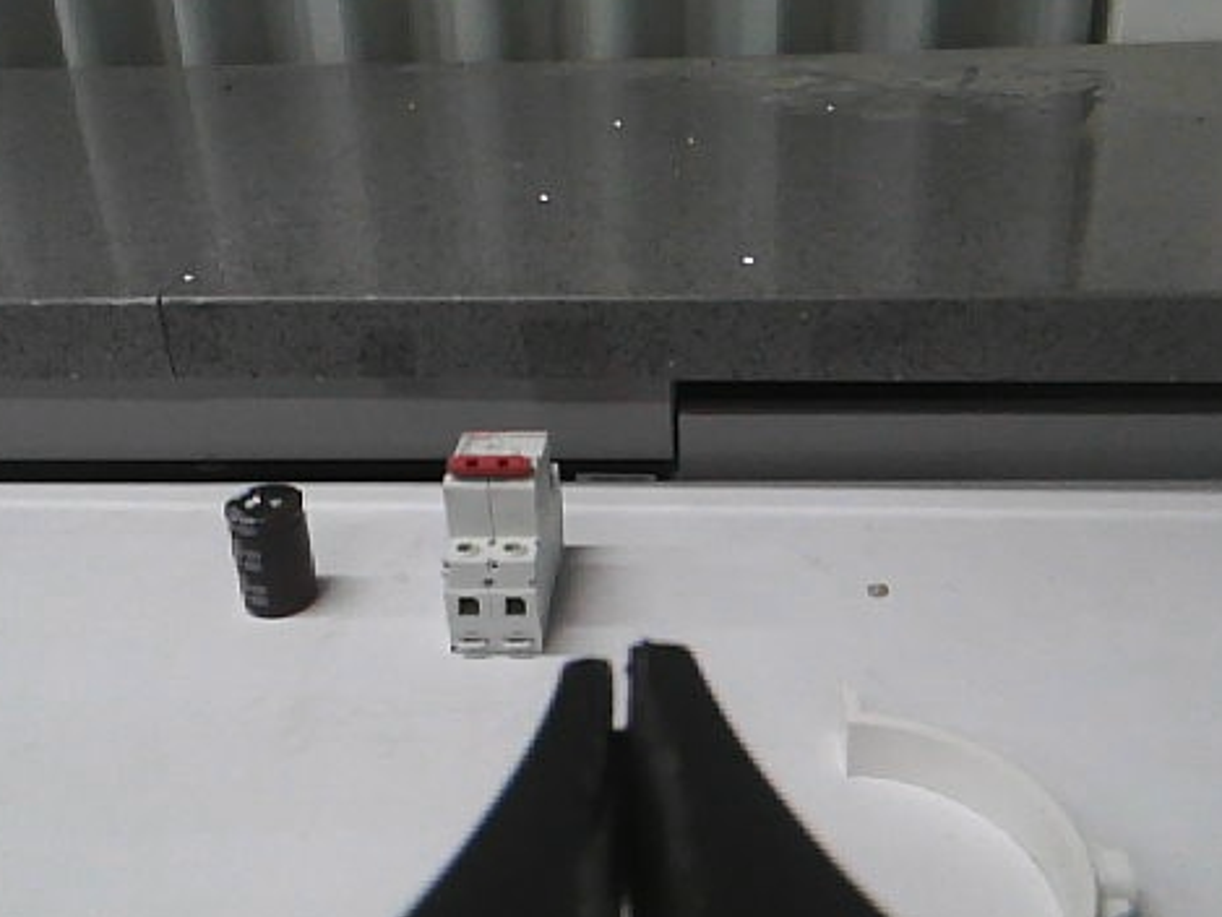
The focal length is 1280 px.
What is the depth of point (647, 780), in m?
0.09
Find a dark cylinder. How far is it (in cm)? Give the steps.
Position in the image: (267, 519)
Edges: (259, 485), (284, 616)
Size in the image = sqrt((284 - 259)^2 + (616 - 485)^2) = 133 px
Real size ≈ 5.3 cm
Distance = focal length * real size / size in the image = 1280 * 5.3 / 133 = 51.0 cm
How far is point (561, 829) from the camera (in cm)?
8.3
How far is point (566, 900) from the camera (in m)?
0.07
